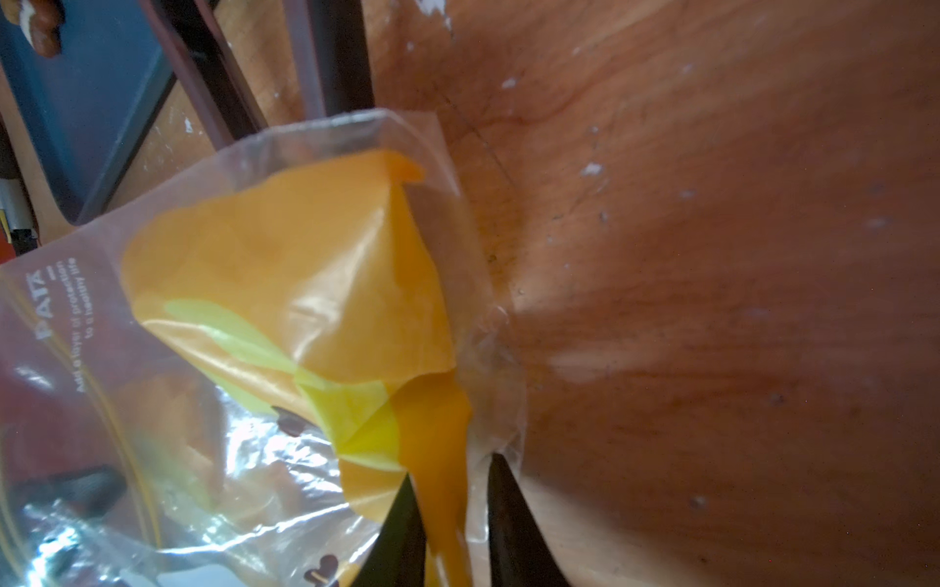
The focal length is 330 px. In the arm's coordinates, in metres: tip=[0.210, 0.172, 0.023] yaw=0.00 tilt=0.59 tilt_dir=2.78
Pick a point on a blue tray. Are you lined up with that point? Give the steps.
Blue tray: at (89, 94)
Where the gripper would land: (483, 446)
Gap right in the picture ~ -0.268 m
Gap up in the picture ~ 0.126 m
Picture right, in the arm's axes = (cos(yaw), sin(yaw)) = (cos(0.00), sin(0.00)) = (1.000, 0.000)
Picture up, in the arm's axes = (-sin(yaw), cos(yaw)) = (0.000, 1.000)
Move = gap right * picture right + gap up * picture up = -0.268 * (1.000, 0.000) + 0.126 * (0.000, 1.000) = (-0.268, 0.126) m
New position = tip + move = (0.210, 0.172) + (-0.268, 0.126) = (-0.058, 0.298) m
Length of the move = sqrt((-0.268)**2 + 0.126**2) = 0.296 m
Lined up (within 0.02 m)? 0.296 >= 0.02, so no
